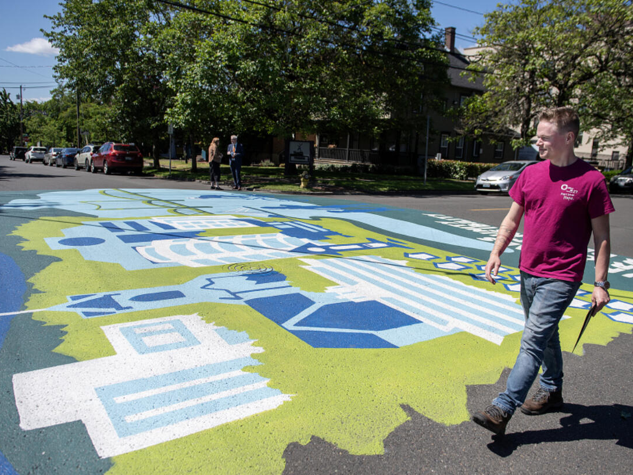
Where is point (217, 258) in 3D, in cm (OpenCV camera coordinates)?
(-147, 31, 675)

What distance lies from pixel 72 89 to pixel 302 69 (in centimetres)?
1755

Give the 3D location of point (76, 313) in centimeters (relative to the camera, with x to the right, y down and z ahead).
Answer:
(-235, 74, 442)

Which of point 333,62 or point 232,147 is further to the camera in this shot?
point 333,62

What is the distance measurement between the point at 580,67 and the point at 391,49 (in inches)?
428

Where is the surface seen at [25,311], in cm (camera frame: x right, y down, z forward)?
(-284, 72, 440)

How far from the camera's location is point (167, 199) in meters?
13.3

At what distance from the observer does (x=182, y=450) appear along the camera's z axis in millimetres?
2571

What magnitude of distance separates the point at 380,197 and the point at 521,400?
15.5 m

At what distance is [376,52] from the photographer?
20.7 m

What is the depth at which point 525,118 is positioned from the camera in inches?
1015

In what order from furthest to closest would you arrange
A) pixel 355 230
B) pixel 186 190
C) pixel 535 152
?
1. pixel 535 152
2. pixel 186 190
3. pixel 355 230

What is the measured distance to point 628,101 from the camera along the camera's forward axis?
81.4 ft

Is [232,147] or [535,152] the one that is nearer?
[232,147]

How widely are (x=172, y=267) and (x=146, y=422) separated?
3.58 meters

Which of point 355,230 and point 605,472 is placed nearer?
point 605,472

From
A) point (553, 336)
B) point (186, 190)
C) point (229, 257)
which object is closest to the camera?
point (553, 336)

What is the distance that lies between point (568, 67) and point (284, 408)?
26493mm

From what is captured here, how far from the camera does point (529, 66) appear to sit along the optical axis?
22.7m

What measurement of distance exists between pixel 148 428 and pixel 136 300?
233cm

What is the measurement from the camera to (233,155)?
1729 centimetres

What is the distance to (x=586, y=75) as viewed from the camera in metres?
24.8

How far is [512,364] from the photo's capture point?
3.91 metres
